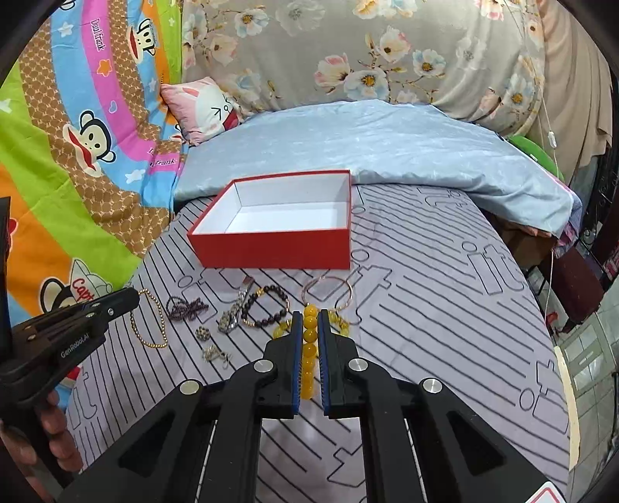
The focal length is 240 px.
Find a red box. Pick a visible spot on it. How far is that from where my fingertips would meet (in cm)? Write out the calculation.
Where the fingertips would meet: at (312, 326), depth ≈ 12.9 cm
Red box: at (291, 221), depth ≈ 41.4 cm
Ahead = object depth - fingertip depth = 41.4 - 12.9 = 28.5 cm
Right of the fingertips ≈ -3.5 cm
Down from the fingertips ≈ -10.5 cm
Total distance = sqrt(ahead^2 + right^2 + down^2) = sqrt(28.5^2 + (-3.5)^2 + (-10.5)^2) = 30.6 cm
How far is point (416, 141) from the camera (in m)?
0.605
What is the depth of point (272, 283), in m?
0.316
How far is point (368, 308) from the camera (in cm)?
26.8
